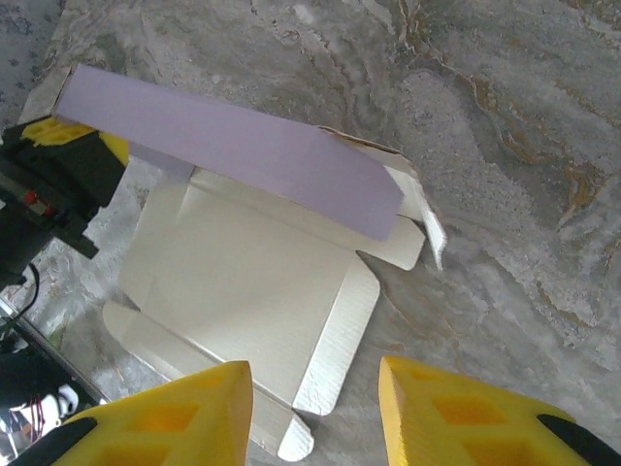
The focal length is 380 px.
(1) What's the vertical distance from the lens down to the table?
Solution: 29.5 cm
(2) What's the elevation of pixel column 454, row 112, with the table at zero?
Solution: 0.0 cm
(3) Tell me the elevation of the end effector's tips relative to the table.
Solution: 20.6 cm
